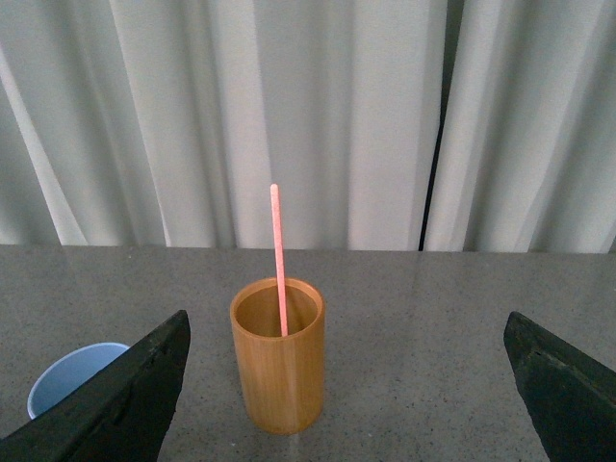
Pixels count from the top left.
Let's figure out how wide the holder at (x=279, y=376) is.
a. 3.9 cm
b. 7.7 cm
b
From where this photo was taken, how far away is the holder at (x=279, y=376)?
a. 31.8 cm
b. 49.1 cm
a
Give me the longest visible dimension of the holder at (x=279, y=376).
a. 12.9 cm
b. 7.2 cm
a
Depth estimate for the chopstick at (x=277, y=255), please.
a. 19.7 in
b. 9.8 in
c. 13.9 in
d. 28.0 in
c
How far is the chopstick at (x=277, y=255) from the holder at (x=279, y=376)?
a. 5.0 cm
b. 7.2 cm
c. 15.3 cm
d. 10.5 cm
d
